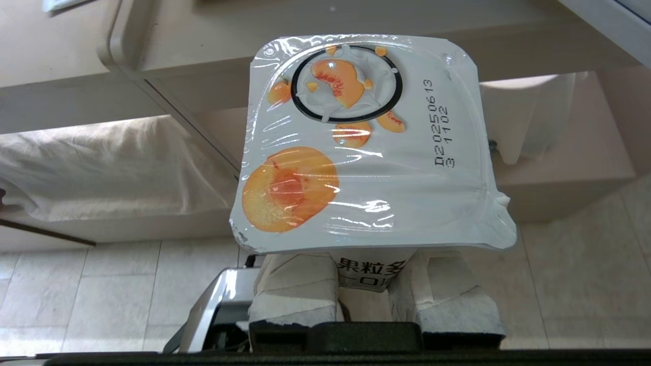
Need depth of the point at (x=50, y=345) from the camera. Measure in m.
roughly 1.229 metres
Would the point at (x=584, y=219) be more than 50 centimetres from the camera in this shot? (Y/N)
Y
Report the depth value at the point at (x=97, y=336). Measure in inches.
roughly 48.1 inches
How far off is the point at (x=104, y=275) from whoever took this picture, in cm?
roughly 129.6 centimetres
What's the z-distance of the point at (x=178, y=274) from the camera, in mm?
roughly 1243 millimetres
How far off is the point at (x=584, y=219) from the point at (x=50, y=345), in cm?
roughly 195.4 centimetres
